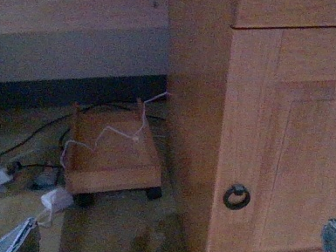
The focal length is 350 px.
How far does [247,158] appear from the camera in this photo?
488 millimetres

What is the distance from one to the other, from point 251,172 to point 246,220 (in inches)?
3.76

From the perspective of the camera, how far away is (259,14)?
0.397 meters

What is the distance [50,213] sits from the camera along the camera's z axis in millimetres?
895

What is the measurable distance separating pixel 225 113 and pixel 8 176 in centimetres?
85.6

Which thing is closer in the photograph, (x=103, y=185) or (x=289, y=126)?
(x=289, y=126)

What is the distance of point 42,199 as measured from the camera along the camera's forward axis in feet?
3.078

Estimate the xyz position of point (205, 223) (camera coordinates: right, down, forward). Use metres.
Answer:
(0.062, 0.162, 0.567)

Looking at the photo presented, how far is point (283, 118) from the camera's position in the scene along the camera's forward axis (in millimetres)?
465

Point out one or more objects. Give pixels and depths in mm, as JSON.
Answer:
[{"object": "cabinet door", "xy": [315, 160], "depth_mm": 506}]

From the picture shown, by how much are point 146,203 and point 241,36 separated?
633 millimetres

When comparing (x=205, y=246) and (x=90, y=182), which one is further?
(x=90, y=182)

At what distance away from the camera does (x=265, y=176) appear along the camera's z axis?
50.8 cm

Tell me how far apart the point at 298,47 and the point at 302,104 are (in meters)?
0.077

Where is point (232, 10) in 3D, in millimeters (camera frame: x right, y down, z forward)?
(72, -128, 404)

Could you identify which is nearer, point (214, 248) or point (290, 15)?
point (290, 15)

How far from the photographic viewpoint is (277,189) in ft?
1.714

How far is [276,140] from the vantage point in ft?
1.574
